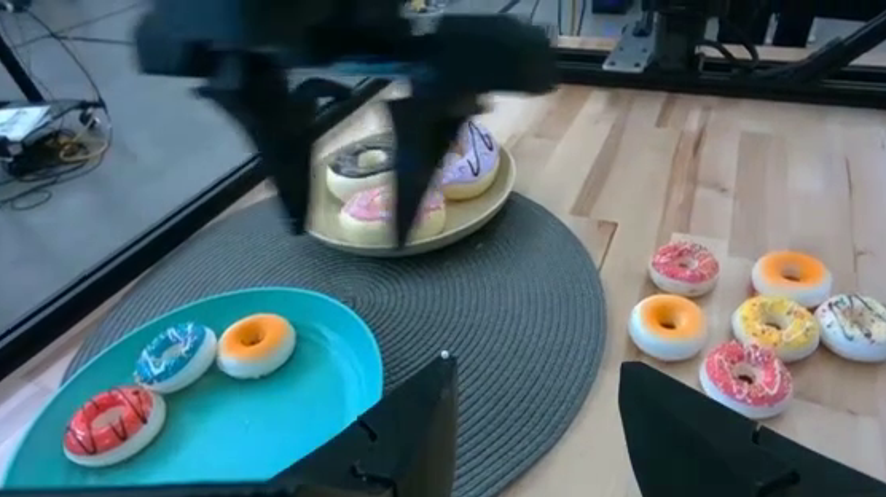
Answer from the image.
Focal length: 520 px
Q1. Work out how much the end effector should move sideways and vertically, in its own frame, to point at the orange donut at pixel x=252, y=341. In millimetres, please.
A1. 173 millimetres to the left, 91 millimetres down

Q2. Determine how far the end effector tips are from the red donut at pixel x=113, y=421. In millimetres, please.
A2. approximately 292 millimetres

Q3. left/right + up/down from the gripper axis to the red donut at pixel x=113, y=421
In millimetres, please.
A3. 227 millimetres to the left, 111 millimetres down

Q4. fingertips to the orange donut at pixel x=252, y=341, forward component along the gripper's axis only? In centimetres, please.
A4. approximately 20.9 centimetres

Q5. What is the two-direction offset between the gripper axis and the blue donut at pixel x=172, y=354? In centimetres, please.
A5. 21.3 centimetres to the left, 9.0 centimetres down

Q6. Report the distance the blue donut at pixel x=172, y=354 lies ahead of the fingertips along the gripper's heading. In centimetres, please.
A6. approximately 18.8 centimetres

